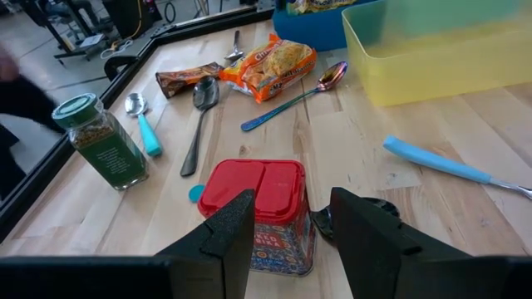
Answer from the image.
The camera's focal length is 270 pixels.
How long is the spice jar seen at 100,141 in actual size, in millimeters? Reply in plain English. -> Measured along its longest side, the spice jar seen at 100,141 is about 111 millimeters.
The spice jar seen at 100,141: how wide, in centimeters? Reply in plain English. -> Edge to edge, the spice jar seen at 100,141 spans 4.8 centimeters.
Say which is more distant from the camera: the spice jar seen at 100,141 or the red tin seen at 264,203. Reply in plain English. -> Out of the spice jar seen at 100,141 and the red tin seen at 264,203, the one further from the camera is the spice jar.
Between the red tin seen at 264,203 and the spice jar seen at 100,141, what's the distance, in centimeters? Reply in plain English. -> The Euclidean distance from the red tin seen at 264,203 to the spice jar seen at 100,141 measures 21.4 centimeters.
